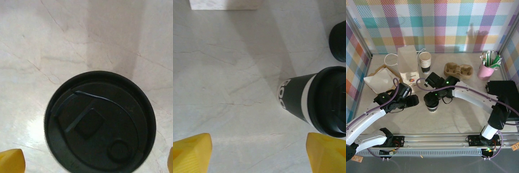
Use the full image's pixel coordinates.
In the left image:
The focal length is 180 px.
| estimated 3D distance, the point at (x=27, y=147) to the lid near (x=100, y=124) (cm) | 20 |
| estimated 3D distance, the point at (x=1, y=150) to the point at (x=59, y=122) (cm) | 21 |
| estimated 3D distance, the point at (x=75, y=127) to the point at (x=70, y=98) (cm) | 2 |
